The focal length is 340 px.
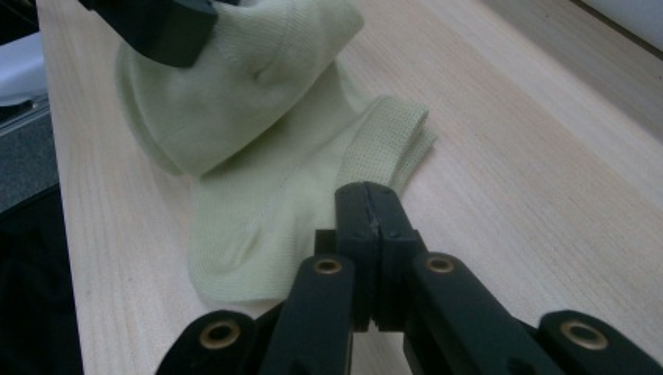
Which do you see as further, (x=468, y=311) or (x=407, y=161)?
(x=407, y=161)

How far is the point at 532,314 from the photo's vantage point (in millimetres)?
102

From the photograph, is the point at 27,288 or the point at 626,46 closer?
the point at 626,46

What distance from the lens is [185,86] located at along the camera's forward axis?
101mm

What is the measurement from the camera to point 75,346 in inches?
7.64

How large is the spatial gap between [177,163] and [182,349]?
86 millimetres

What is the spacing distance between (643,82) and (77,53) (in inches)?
10.88

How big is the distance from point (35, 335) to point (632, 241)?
0.29m

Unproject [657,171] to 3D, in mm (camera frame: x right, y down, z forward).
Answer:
(113, -6, 117)

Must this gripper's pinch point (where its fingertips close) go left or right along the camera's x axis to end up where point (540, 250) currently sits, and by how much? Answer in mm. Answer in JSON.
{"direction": "right", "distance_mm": 60}

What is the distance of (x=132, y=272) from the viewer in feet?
0.41

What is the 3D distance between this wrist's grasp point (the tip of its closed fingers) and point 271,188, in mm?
36

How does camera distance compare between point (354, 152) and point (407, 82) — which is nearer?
point (354, 152)

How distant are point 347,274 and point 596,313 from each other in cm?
8.8

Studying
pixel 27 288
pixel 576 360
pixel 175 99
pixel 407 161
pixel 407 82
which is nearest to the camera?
pixel 576 360

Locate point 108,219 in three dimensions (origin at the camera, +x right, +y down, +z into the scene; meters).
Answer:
(-0.091, 0.013, 0.139)

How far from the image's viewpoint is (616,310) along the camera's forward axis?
0.328 ft

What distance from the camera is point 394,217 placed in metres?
0.08

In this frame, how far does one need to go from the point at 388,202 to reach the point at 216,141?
0.07 m

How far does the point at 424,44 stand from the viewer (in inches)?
6.26

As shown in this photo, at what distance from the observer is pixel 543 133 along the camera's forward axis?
0.425ft

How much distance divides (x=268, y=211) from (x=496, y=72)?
11.4 centimetres

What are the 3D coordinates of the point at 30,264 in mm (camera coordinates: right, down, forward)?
(-197, 51, 222)

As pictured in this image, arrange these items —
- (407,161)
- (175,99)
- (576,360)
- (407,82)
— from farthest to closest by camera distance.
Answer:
(407,82), (407,161), (175,99), (576,360)

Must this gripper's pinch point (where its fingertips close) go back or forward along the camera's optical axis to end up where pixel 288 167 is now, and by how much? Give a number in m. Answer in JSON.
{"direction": "forward", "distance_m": 0.019}

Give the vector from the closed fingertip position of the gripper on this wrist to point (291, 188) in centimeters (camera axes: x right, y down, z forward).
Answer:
(-2.2, -0.6, 0.1)

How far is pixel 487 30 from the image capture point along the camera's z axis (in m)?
0.16
